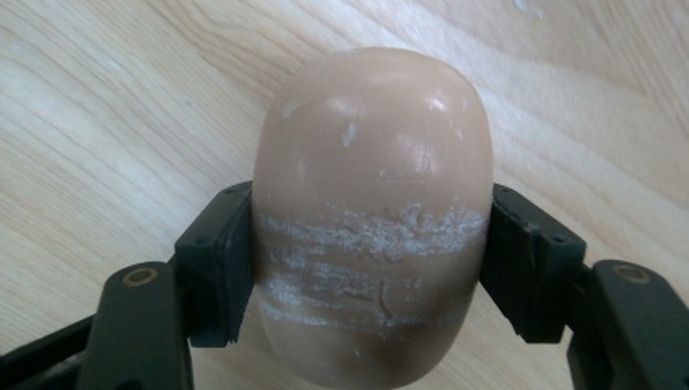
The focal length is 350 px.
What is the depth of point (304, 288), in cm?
7.8
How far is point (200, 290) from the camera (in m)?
0.07
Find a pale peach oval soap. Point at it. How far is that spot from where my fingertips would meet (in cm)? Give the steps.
Where the fingertips would meet: at (371, 215), depth: about 11.2 cm
Pale peach oval soap: at (371, 197), depth: about 7.0 cm
Forward = object depth - fingertip depth = 7.0 - 11.2 = -4.2 cm
Right of the fingertips: about -0.3 cm
Down from the fingertips: about -0.6 cm
Total distance = sqrt(forward^2 + right^2 + down^2) = sqrt((-4.2)^2 + (-0.3)^2 + (-0.6)^2) = 4.3 cm
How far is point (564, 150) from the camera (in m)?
0.12
